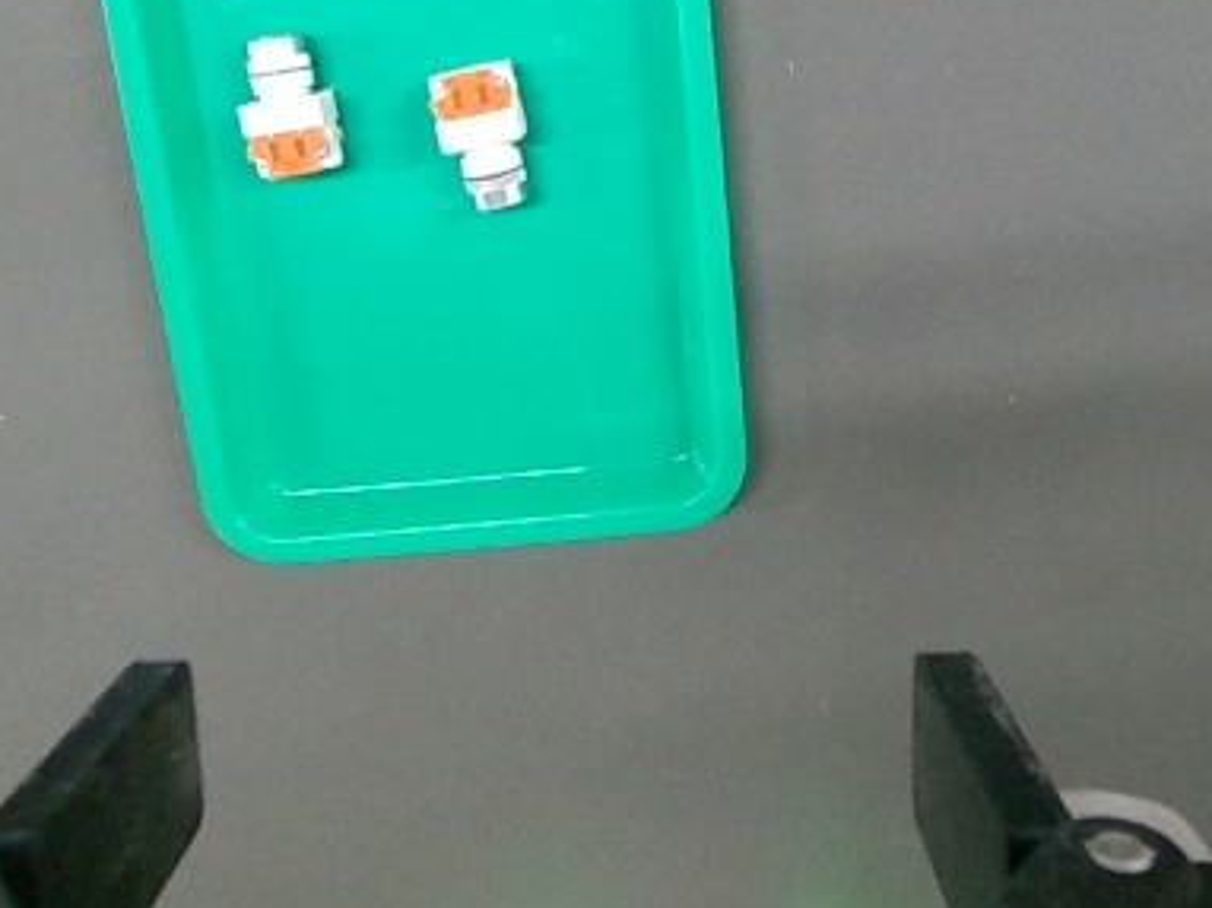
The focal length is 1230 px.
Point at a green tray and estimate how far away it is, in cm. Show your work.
Pixel: (439, 420)
Opposite edges: (144, 221), (724, 159)
Span in pixels = sqrt((724 - 144)**2 + (221 - 159)**2) = 583 px
True span ~ 26.7 cm
Depth = focal length * true span / span in pixels = 1230 * 26.7 / 583 = 56.3 cm
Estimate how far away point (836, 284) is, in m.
0.59
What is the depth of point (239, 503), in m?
0.60
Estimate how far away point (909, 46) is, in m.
0.57
